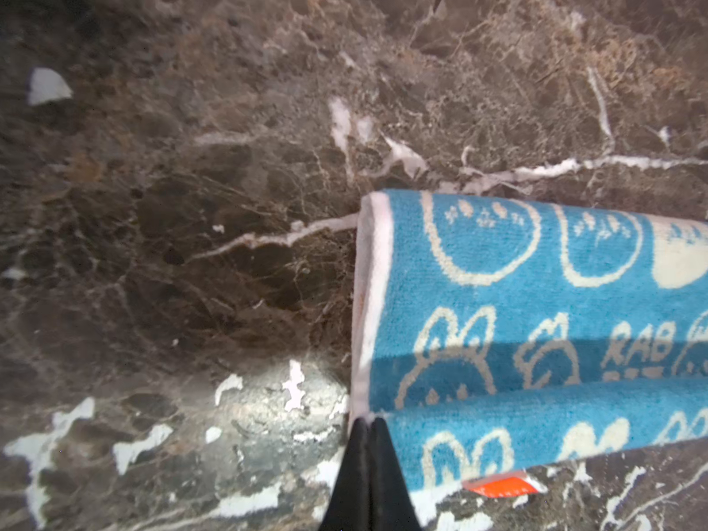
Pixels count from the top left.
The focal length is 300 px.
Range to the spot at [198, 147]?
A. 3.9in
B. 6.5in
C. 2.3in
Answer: A
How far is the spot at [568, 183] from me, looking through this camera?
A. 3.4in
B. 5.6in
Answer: B
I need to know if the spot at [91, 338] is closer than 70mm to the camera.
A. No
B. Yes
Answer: A
